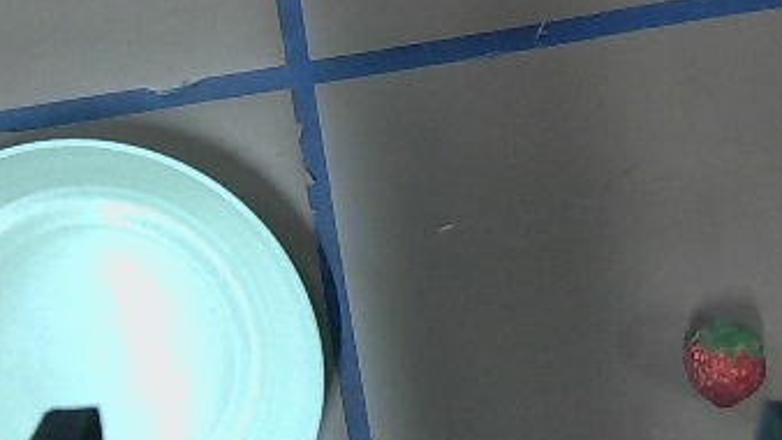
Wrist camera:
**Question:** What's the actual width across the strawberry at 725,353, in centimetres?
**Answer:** It measures about 3.2 centimetres.

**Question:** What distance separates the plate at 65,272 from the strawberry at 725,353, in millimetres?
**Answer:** It comes to 274 millimetres.

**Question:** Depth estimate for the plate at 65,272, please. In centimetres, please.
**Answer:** 45.7 centimetres or so.

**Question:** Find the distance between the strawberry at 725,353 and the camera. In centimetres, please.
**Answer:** Roughly 43.8 centimetres from the viewpoint.

